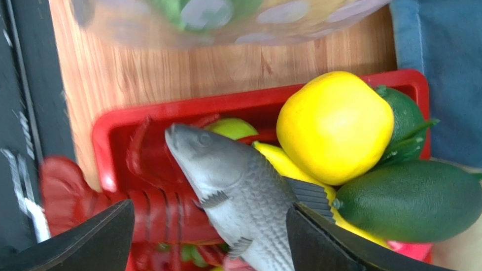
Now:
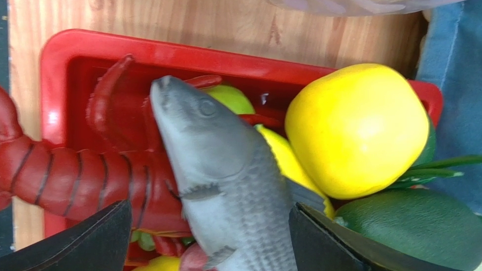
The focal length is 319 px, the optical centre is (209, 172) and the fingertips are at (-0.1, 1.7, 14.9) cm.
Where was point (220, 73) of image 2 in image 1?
[217, 111]
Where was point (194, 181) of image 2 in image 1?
[207, 193]
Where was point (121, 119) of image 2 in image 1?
[153, 163]
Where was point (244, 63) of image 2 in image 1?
[234, 99]
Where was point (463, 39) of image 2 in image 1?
[426, 25]
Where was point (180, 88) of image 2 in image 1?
[183, 130]
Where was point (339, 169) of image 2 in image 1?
[321, 160]
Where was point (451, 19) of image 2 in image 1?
[410, 12]
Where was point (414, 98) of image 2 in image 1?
[370, 91]
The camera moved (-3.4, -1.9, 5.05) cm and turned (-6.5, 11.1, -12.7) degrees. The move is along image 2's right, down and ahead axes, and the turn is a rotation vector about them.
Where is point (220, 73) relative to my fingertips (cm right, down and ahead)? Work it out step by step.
In image 1: (217, 111)
Lens distortion: small
With the camera's turn undone = (217, 111) rotated by (6.5, -11.1, 12.7) degrees = (172, 68)
Shift in x = 172 − 220 = -48 px
Pixels from centre = 172 − 209 = -37 px
Depth = (focal length × move right − pixels from centre × move ahead) / shift = (319 × (-3.4) − (-37) × 5.05) / (-48) = (-1084.6 − (-186.85)) / (-48) = -897.75 / (-48) = 18.7 cm
Right of the camera = (x − centre x) × depth / focal length = (220 − 209) × 18.7 / 319 = 0.6 cm
Down from the camera = (y − centre y) × depth / focal length = (73 − 172) × 18.7 / 319 = -5.8 cm
Offset = (right, down, depth) − fingertips = (0.6, -5.8, 18.7) − (-0.1, 1.7, 14.9) = (0.7, -7.5, 3.8) cm
Between the fingers? no
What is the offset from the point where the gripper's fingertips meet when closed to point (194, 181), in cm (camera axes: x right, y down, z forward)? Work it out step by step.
In image 1: (207, 193)
Lens distortion: small
With the camera's turn undone = (207, 193) rotated by (6.5, -11.1, 12.7) degrees = (144, 149)
Shift in x = 144 − 194 = -50 px
Pixels from centre = 144 − 209 = -65 px
Depth = (focal length × move right − pixels from centre × move ahead) / shift = (319 × (-3.4) − (-65) × 5.05) / (-50) = (-1084.6 − (-328.25)) / (-50) = -756.35 / (-50) = 15.1 cm
Right of the camera = (x − centre x) × depth / focal length = (194 − 209) × 15.1 / 319 = -0.7 cm
Down from the camera = (y − centre y) × depth / focal length = (181 − 172) × 15.1 / 319 = 0.4 cm
Offset = (right, down, depth) − fingertips = (-0.7, 0.4, 15.1) − (-0.1, 1.7, 14.9) = (-0.6, -1.3, 0.2) cm
Between the fingers? maybe
